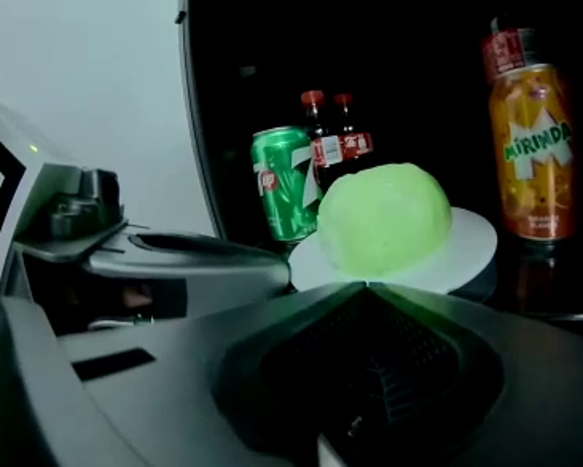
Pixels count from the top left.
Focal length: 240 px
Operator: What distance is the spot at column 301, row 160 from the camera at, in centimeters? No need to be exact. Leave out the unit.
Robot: 23
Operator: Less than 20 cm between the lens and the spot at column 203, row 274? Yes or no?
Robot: Yes.
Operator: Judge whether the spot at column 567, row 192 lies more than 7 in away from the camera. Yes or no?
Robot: No.
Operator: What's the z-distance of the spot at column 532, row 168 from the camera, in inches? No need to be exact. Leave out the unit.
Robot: 4
